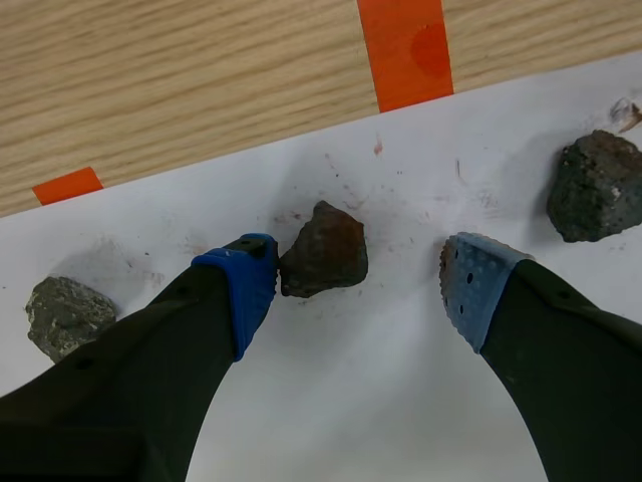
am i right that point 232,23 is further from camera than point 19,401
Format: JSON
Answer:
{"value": true}
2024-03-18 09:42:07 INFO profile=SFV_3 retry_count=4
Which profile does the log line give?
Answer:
SFV_3
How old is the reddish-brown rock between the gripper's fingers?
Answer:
Can't tell from the photo
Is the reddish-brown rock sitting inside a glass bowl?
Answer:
No, it isn't
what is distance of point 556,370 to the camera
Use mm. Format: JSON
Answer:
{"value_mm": 85}
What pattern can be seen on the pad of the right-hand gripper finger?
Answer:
It is covered with small dots.
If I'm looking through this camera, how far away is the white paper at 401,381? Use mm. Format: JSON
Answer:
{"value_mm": 140}
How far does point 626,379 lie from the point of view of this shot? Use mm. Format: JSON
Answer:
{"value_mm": 67}
